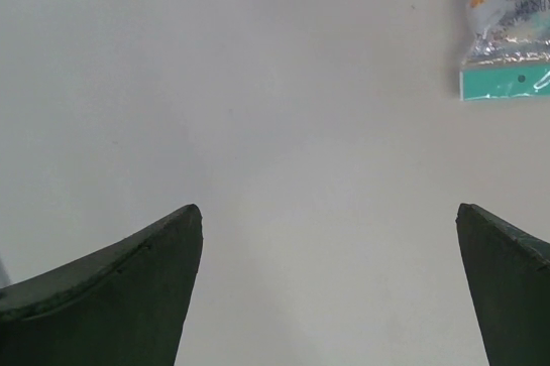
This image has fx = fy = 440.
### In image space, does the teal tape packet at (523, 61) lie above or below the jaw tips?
above

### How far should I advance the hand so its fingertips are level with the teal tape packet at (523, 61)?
14.6 cm

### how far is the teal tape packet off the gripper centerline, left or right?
12.3 cm to the right

